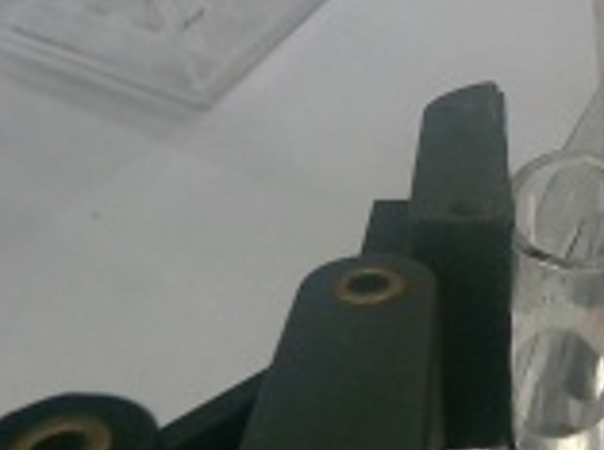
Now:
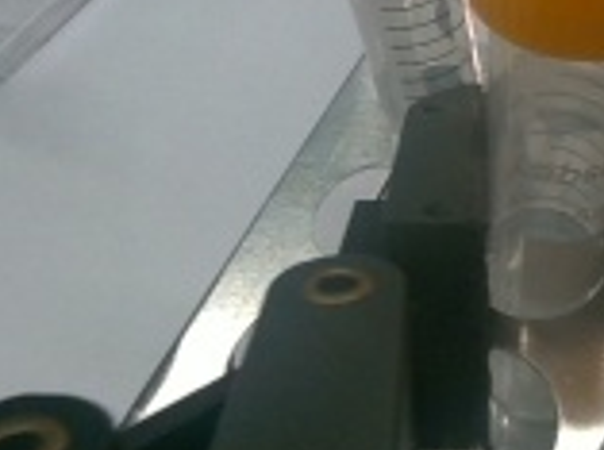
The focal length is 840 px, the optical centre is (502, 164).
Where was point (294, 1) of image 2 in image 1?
[463, 54]
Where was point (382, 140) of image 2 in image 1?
[602, 190]
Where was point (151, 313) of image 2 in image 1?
hidden
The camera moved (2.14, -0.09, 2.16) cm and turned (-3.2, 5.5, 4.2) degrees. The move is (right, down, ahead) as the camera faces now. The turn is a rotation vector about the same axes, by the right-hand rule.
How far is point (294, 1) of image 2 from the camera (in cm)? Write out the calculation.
In image 1: (463, 54)
Lens distortion: small
Corrected for the turn = (463, 54) rotated by (3.2, -5.5, -4.2) degrees = (371, 11)
Disparity in x = 371 - 294 = 77 px
Pixels from centre = 371 - 502 = -131 px
Depth = (focal length * move right - pixels from centre * move ahead) / disparity = (840 * 2.14 - (-131) * 2.16) / 77 = (1797.6 - (-282.96)) / 77 = 2080.56 / 77 = 27.0 cm
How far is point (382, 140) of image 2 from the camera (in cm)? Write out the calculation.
In image 1: (602, 190)
Lens distortion: small
Corrected for the turn = (602, 190) rotated by (3.2, -5.5, -4.2) degrees = (521, 139)
Disparity in x = 521 - 382 = 139 px
Pixels from centre = 521 - 502 = 19 px
Depth = (focal length * move right - pixels from centre * move ahead) / disparity = (840 * 2.14 - 19 * 2.16) / 139 = (1797.6 - 41.04) / 139 = 1756.56 / 139 = 12.6 cm
